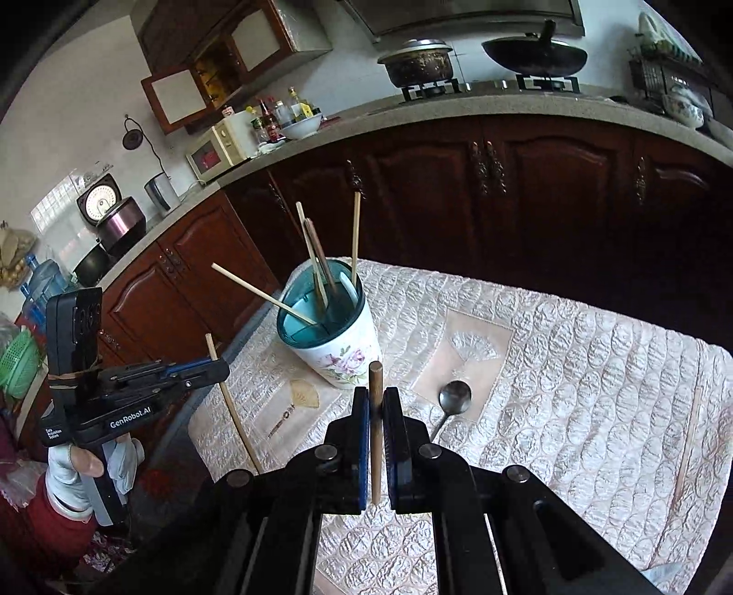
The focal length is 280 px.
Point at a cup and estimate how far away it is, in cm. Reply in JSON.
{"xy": [339, 348], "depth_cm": 31.6}
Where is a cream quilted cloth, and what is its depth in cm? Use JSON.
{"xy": [586, 426], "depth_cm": 23.2}
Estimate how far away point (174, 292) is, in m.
1.054
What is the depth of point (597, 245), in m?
0.562
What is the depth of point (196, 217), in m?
1.059
